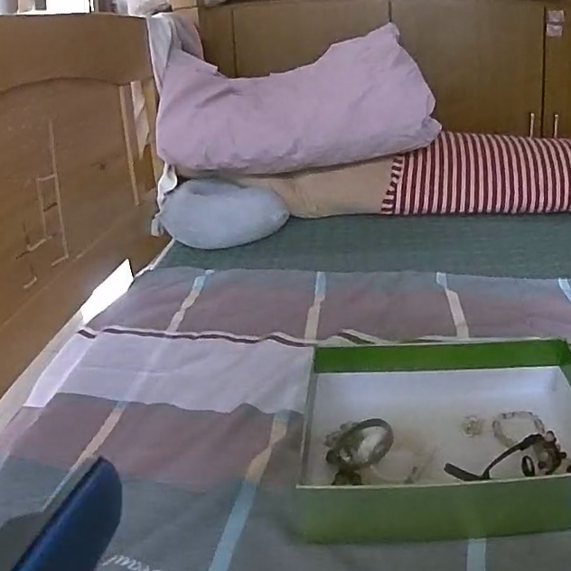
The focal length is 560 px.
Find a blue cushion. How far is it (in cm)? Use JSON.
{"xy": [206, 214], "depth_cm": 99.2}
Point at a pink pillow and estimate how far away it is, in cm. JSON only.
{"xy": [356, 104], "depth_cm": 99.4}
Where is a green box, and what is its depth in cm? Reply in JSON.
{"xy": [422, 389], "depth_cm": 58.6}
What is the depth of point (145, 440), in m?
0.550
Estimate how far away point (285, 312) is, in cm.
78.8
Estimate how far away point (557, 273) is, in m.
0.877
